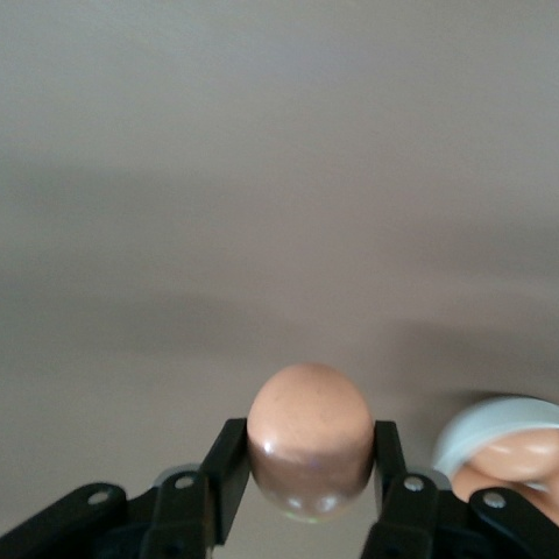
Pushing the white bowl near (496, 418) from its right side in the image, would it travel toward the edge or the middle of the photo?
the middle
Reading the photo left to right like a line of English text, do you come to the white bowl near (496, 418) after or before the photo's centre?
after
